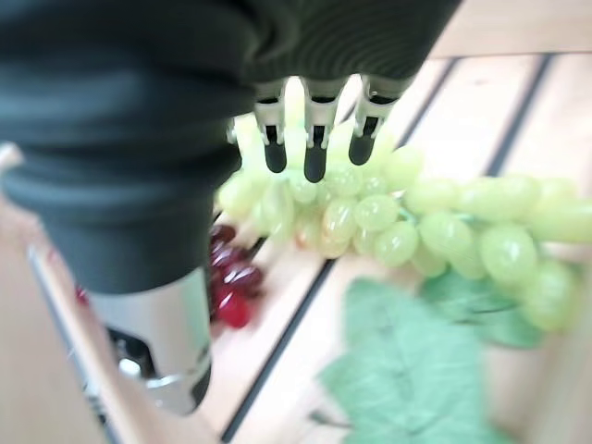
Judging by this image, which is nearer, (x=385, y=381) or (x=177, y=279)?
(x=177, y=279)

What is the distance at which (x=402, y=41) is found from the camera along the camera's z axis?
0.070 metres

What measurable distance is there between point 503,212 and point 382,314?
94mm

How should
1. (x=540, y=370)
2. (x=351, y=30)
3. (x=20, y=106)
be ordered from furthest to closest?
(x=540, y=370) → (x=351, y=30) → (x=20, y=106)

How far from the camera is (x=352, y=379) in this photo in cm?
19.6

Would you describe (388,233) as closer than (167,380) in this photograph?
No

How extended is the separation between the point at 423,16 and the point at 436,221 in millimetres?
130

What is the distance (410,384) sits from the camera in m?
0.184

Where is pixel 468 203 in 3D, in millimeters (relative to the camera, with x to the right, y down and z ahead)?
(107, -18, 171)

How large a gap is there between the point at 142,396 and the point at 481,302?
24.9 centimetres

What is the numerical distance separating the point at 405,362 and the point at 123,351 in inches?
6.82

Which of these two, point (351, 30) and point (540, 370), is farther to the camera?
point (540, 370)

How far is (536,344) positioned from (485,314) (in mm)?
28

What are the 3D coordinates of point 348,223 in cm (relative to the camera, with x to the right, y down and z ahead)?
(4.2, -0.8, 19.0)

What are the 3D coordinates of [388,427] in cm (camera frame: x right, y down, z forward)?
(6.4, 11.7, 18.1)

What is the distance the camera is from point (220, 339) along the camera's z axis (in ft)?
0.800

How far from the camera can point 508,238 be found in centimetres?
16.3

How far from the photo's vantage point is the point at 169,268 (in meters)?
0.068

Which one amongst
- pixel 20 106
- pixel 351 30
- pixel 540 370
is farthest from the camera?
pixel 540 370

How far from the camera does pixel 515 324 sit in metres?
0.175

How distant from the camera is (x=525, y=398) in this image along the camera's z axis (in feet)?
0.535

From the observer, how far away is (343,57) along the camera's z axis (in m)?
0.072

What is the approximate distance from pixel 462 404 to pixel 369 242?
107 mm
